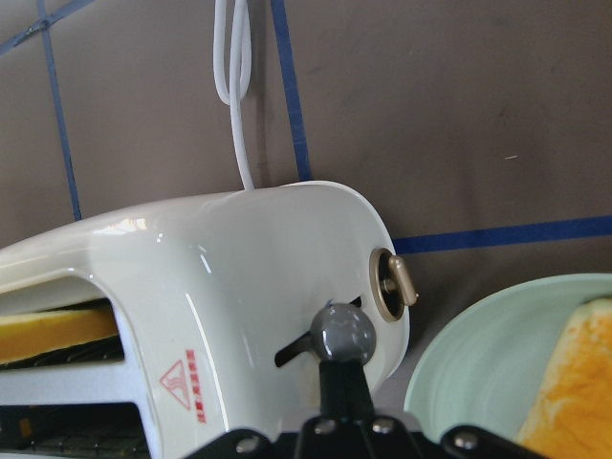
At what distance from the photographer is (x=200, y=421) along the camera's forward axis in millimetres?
147

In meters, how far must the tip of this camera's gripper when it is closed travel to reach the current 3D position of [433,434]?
0.139

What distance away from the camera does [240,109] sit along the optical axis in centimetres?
29.9

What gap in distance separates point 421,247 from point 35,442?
9.54 inches

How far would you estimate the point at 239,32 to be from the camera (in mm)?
291

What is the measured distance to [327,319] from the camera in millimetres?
157

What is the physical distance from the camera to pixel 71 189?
16.39 inches

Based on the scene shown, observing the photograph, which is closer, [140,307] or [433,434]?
[140,307]

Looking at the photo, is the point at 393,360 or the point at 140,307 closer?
the point at 140,307

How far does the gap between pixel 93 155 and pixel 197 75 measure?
0.136m

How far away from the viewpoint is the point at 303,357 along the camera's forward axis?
15.6 centimetres

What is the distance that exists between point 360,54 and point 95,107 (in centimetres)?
24.6

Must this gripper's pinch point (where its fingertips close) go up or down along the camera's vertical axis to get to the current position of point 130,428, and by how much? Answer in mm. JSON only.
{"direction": "down", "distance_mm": 41}

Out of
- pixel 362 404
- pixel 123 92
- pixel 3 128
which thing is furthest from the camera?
pixel 3 128

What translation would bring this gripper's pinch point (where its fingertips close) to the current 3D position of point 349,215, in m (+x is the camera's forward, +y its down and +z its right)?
(0.067, -0.065, 0.009)

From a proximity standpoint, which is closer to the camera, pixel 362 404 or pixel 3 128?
pixel 362 404

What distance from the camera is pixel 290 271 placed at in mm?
167

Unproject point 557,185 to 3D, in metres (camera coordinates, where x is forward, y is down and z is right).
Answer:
(0.230, -0.023, 0.130)

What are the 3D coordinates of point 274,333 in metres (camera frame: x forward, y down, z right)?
(0.150, 0.035, -0.011)

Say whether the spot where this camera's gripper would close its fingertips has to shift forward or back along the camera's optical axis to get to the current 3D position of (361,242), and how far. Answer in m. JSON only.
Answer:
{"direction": "forward", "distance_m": 0.064}

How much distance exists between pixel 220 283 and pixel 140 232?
0.035 metres

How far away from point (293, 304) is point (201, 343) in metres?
0.035

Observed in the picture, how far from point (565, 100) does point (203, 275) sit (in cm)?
19.9

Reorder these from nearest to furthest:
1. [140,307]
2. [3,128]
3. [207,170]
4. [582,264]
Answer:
[140,307]
[582,264]
[207,170]
[3,128]

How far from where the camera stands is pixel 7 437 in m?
0.239

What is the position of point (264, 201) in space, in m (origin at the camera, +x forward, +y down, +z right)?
(0.186, -0.012, -0.018)

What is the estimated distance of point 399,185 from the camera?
269mm
